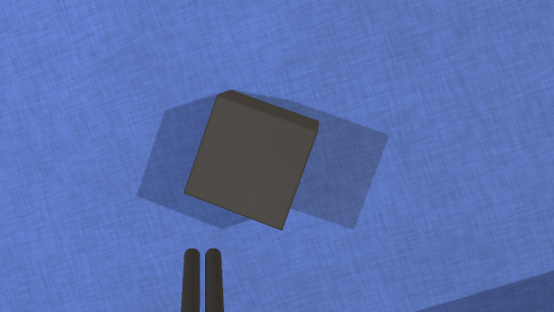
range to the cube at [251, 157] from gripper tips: 0.185 meters.
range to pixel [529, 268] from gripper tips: 0.272 meters.
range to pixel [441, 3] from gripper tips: 0.255 meters.
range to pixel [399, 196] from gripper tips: 0.243 meters.
